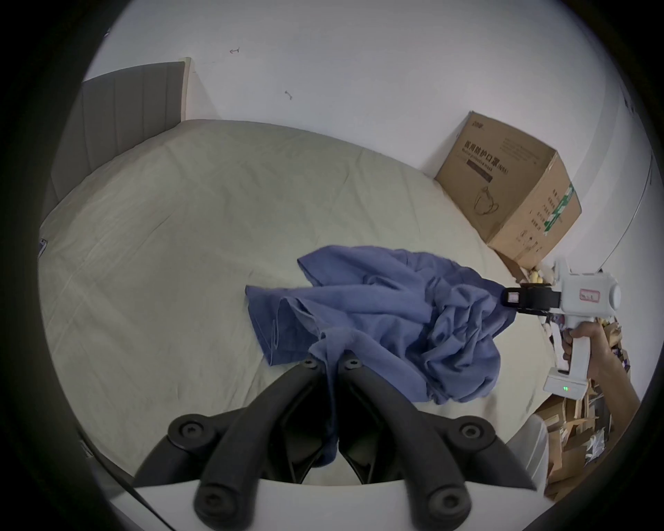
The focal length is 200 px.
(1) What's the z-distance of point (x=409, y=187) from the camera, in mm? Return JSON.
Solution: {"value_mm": 663}
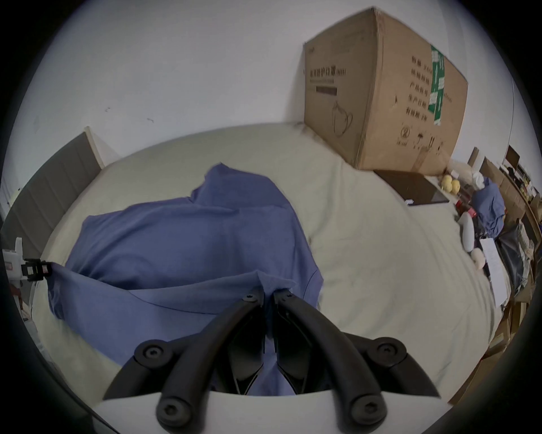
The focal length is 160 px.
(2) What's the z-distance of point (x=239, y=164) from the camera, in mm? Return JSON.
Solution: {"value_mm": 431}
